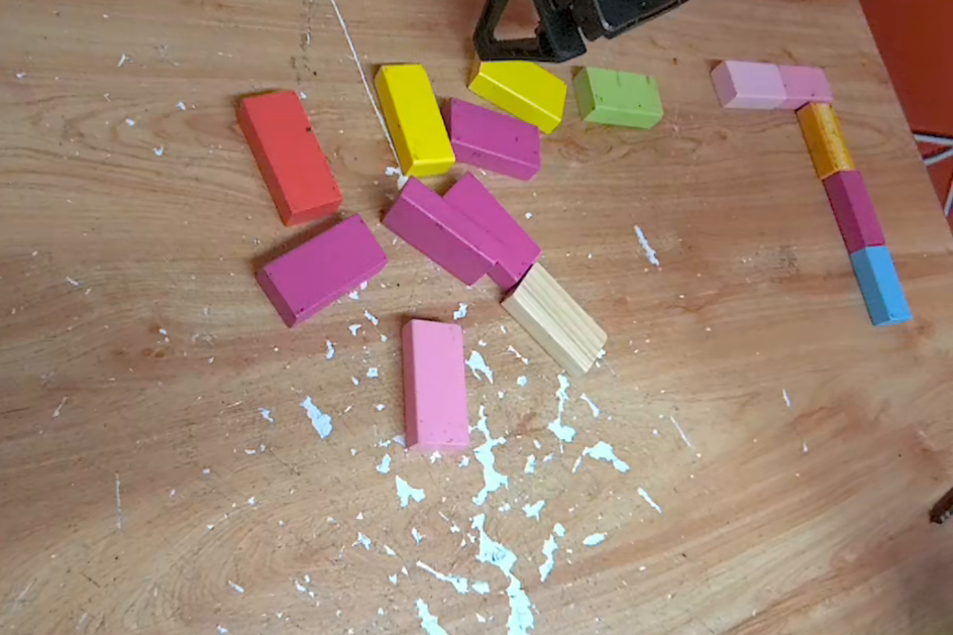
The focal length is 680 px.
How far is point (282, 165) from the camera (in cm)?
33.2
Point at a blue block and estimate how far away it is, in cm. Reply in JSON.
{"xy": [874, 269], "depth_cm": 51.5}
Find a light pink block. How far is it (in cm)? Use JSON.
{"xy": [430, 340], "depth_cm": 34.1}
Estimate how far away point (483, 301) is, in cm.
37.6
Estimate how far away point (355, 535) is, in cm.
31.4
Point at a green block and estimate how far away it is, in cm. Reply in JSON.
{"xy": [619, 100], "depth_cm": 43.9}
